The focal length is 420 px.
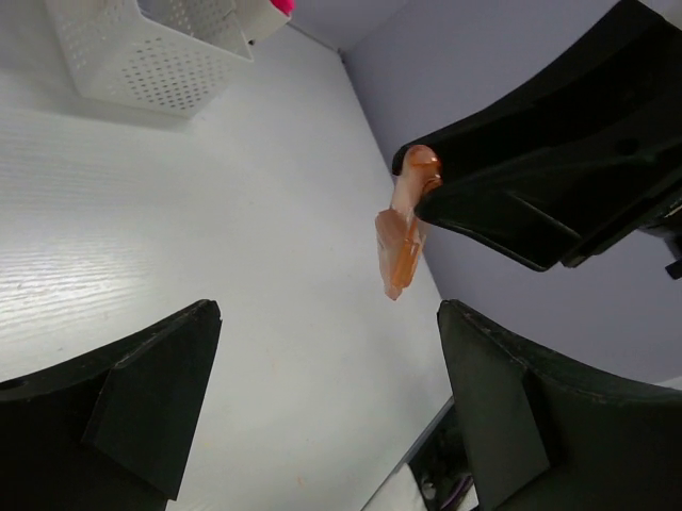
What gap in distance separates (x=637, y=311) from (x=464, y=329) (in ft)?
2.45

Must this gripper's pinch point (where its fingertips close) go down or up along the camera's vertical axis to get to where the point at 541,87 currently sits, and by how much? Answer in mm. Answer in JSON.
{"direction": "up", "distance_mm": 90}

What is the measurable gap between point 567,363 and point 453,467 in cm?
55.1

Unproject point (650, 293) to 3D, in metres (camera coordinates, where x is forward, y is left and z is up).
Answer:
(0.692, -0.514, -0.053)

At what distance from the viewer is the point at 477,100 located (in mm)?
804

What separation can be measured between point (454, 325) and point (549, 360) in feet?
0.15

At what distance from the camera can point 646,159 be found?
0.508ft

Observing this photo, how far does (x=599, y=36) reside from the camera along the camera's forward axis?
172mm

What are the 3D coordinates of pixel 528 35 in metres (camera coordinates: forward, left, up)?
(0.746, -0.333, 0.409)

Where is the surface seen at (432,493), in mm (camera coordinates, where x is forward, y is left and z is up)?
(536, -114, -301)

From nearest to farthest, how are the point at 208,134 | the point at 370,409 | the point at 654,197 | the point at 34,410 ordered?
the point at 34,410
the point at 654,197
the point at 208,134
the point at 370,409

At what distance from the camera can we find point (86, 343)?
278 millimetres

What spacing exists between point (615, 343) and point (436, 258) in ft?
1.16

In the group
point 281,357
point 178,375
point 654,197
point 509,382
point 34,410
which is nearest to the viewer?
point 34,410

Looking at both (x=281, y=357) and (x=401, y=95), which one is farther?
(x=401, y=95)

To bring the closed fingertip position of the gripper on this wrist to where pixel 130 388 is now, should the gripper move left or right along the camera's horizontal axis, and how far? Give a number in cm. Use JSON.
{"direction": "left", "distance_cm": 4.1}

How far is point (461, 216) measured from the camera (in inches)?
6.64

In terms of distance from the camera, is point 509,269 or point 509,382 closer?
point 509,382

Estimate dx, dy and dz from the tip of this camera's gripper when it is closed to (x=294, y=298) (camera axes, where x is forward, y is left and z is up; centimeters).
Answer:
(32.0, 5.0, -2.6)

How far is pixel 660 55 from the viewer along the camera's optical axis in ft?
0.55

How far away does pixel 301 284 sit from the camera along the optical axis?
487mm

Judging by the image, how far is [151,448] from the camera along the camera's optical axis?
100 mm

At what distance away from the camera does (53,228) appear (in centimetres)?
28.9

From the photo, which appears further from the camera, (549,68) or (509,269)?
(509,269)

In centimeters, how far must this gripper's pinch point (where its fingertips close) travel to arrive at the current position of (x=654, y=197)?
14.1

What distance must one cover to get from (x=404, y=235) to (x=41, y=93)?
0.32 m

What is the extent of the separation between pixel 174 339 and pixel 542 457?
9.2cm
